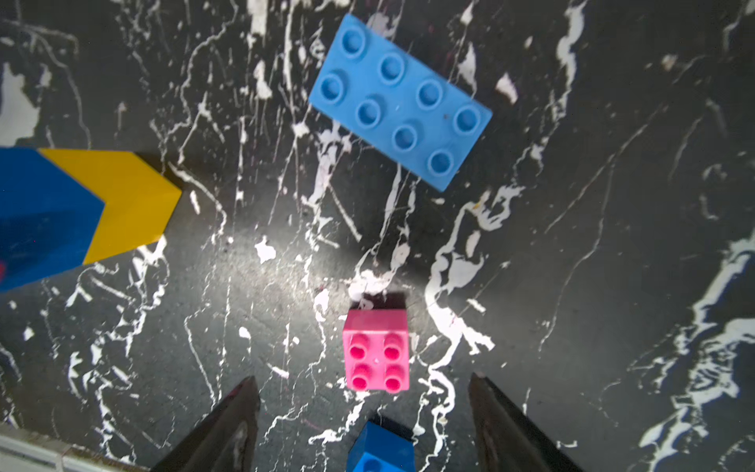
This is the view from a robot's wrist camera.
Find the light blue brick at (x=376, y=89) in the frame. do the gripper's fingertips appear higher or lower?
Lower.
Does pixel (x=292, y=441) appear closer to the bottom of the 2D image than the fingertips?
Yep.
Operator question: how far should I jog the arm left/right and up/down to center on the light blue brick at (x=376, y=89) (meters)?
0.00 metres right, then 0.09 metres up.
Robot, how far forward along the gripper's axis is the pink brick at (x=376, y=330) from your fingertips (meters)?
0.03 metres.
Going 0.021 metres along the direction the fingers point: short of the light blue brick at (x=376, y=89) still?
Yep.
